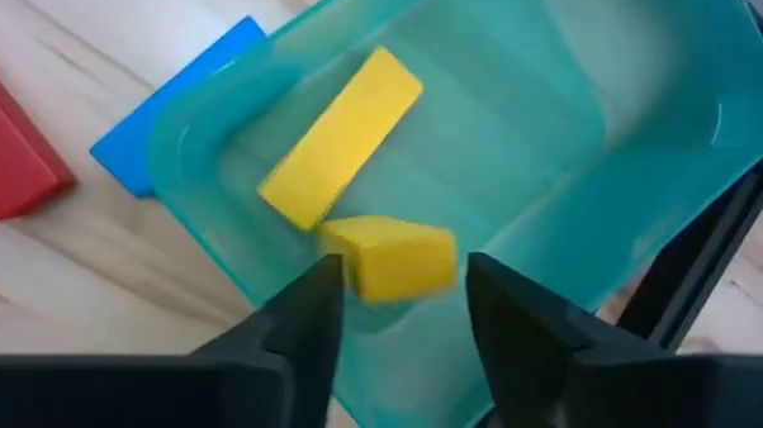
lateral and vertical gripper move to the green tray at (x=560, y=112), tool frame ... right: 8.7 cm and up: 2.6 cm
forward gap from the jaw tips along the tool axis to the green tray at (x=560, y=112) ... 11.2 cm
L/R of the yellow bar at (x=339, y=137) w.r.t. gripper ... left
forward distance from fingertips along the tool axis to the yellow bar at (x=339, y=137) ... 6.4 cm
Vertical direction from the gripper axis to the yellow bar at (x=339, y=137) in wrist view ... up
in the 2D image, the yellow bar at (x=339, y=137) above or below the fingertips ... above
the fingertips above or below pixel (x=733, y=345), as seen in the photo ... above
